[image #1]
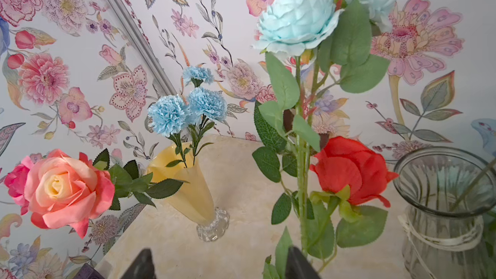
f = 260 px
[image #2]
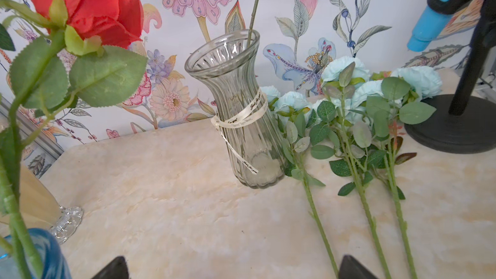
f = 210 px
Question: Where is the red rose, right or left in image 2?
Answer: left

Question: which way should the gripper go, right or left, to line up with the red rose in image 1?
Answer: right

